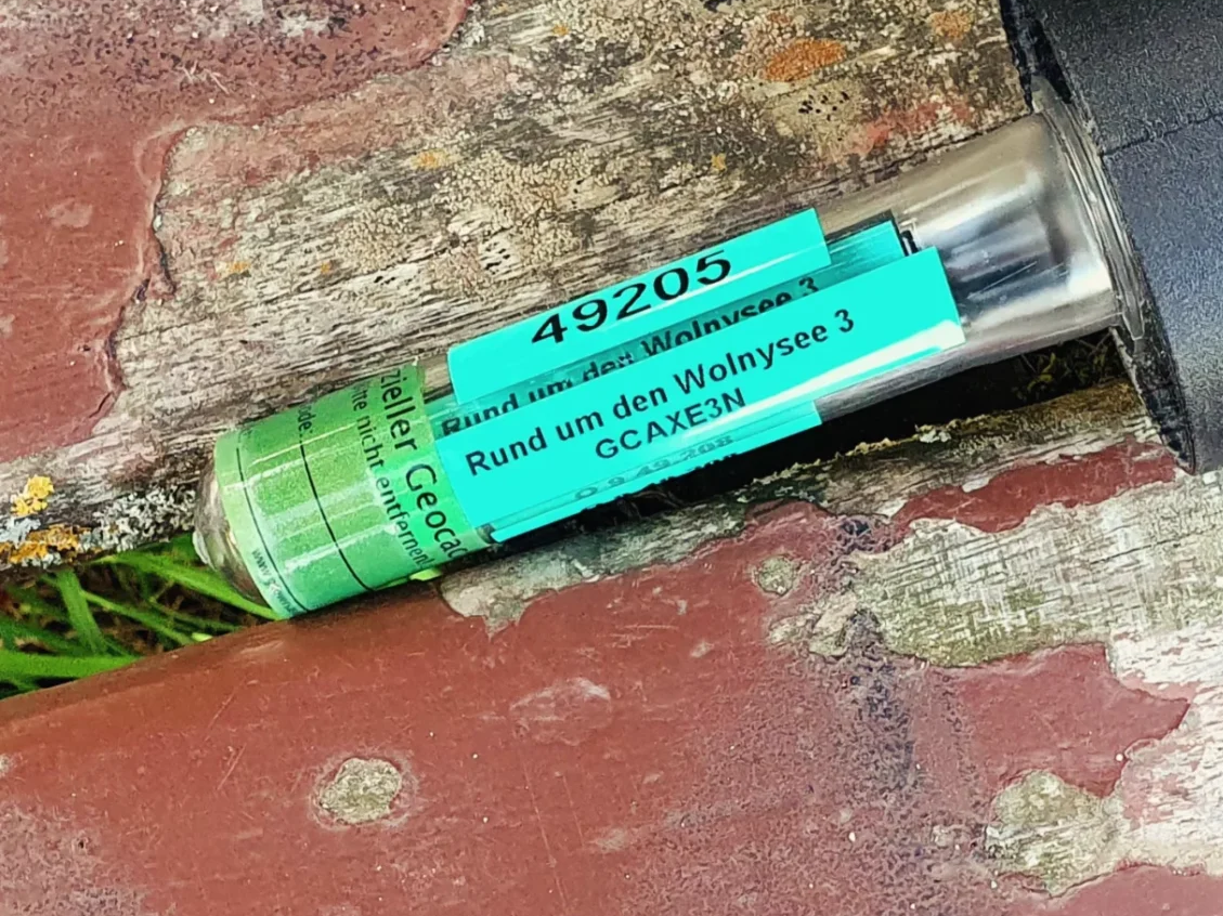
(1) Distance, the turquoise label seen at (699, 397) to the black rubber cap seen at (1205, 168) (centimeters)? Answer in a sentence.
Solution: The turquoise label seen at (699, 397) and the black rubber cap seen at (1205, 168) are 6.1cm apart.
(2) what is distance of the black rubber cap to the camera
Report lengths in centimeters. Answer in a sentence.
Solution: The black rubber cap is at a depth of 19.3cm.
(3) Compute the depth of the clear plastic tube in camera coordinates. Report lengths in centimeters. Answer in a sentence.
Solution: Looking through the camera, the clear plastic tube is about 22.8cm away.
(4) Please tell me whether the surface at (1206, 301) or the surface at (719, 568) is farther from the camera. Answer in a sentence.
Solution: Comparing how far the surface at (1206, 301) and the surface at (719, 568) are from the camera, the farther is the surface at (719, 568).
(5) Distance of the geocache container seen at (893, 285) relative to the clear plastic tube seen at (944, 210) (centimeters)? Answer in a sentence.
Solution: Between the clear plastic tube seen at (944, 210) and the geocache container seen at (893, 285), the distance is 1.7cm.
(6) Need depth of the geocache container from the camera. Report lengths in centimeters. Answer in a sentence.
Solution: In this image, the depth of the geocache container is roughly 21.4cm.
